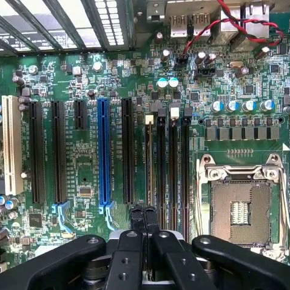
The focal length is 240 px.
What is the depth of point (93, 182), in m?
0.21
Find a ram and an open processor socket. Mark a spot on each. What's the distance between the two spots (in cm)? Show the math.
Ram: at (149, 161), depth ≈ 20.7 cm
Open processor socket: at (239, 212), depth ≈ 20.5 cm
Gap in the image plane ≈ 8.9 cm
Depth gap = 20.7 − 20.5 = 0.2 cm
Total distance = √(gap in the image plane² + depth gap²) = √(8.9² + 0.2²) = 8.9 cm
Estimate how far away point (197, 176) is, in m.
0.20
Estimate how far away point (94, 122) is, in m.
0.21
